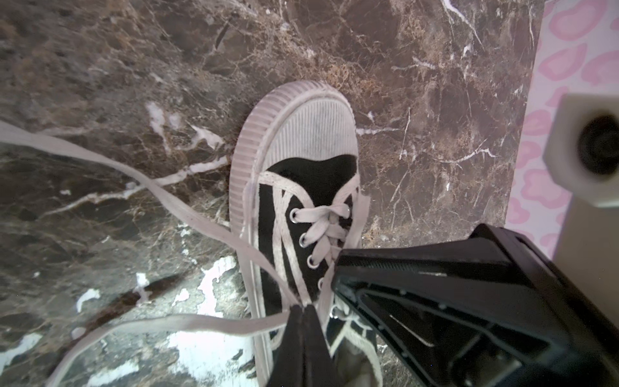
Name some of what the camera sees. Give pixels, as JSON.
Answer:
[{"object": "laces", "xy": [188, 211]}]

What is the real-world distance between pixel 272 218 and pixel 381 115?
0.164 metres

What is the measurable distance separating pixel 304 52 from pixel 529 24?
507mm

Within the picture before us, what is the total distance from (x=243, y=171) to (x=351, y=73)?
13.6cm

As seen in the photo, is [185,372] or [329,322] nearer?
[329,322]

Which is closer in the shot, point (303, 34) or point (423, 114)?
point (303, 34)

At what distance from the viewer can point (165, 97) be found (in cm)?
12.5

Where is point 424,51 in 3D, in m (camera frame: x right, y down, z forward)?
(0.141, -0.150, 0.245)

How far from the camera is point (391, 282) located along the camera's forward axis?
0.098 metres

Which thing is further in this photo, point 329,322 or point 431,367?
point 329,322

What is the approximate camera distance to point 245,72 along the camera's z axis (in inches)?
5.77

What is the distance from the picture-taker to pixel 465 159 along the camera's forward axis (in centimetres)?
34.0

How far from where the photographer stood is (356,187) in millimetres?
156

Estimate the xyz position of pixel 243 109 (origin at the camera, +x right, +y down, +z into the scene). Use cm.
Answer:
(-3.9, -5.4, 15.0)

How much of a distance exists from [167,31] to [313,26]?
103 millimetres

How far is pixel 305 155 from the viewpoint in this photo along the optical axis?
13.7 cm

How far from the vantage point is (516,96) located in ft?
1.356

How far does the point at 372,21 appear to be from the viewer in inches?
7.83
